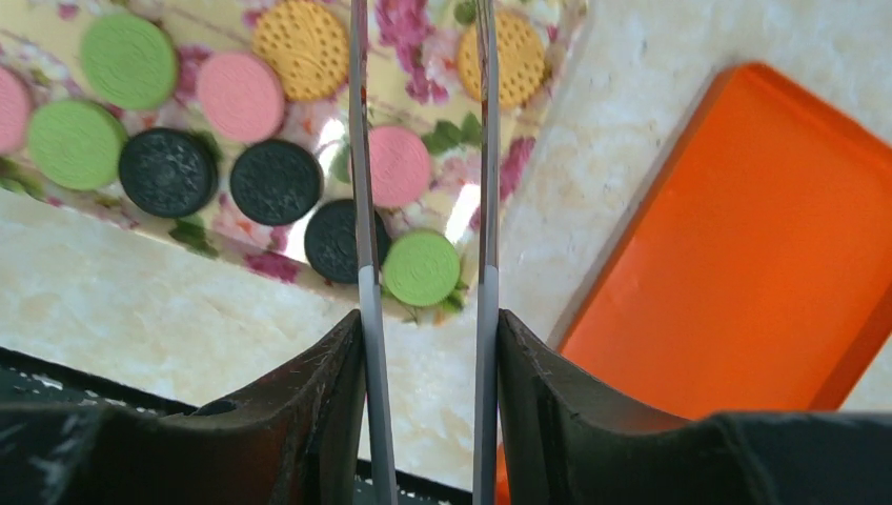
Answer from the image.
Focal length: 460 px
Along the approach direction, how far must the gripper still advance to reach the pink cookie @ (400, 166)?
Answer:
About 118mm
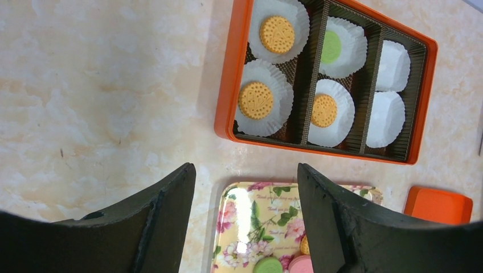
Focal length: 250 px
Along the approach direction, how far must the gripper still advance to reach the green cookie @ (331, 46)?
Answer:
About 254mm
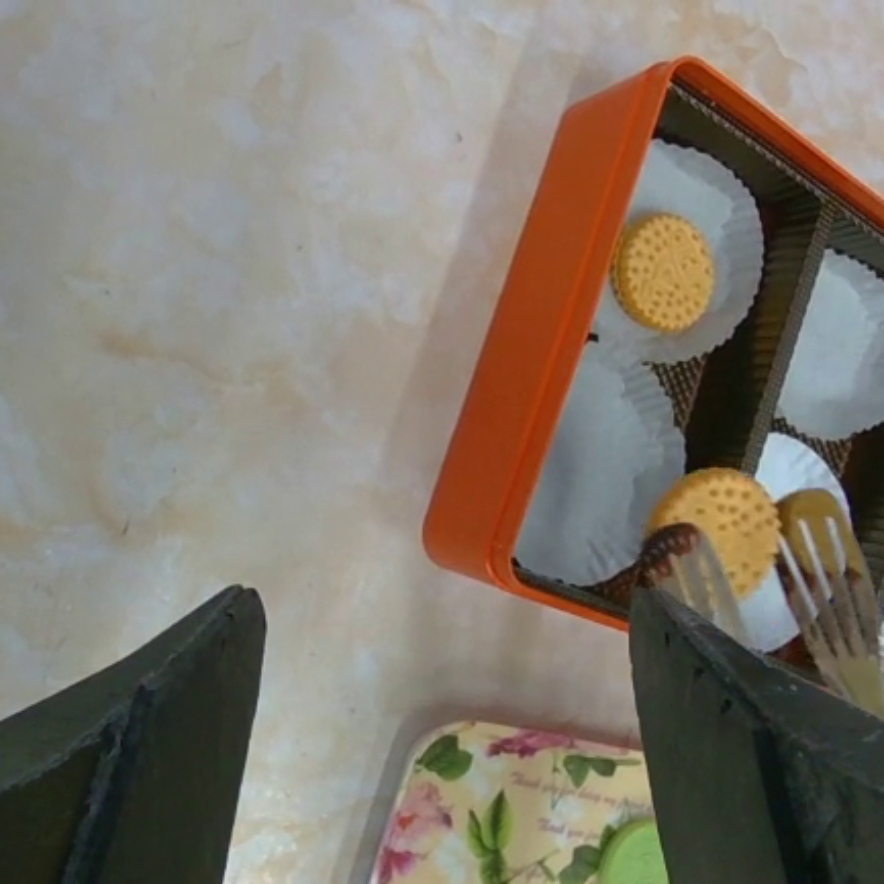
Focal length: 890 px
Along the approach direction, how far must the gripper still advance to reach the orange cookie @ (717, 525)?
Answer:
About 124mm
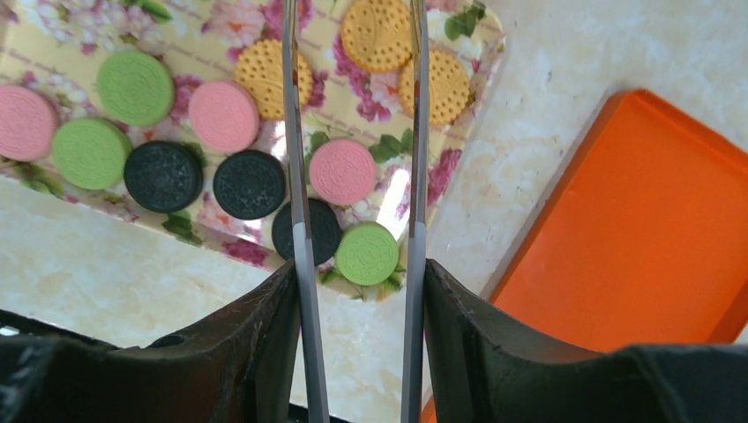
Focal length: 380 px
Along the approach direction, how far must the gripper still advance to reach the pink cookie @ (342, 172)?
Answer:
About 106mm
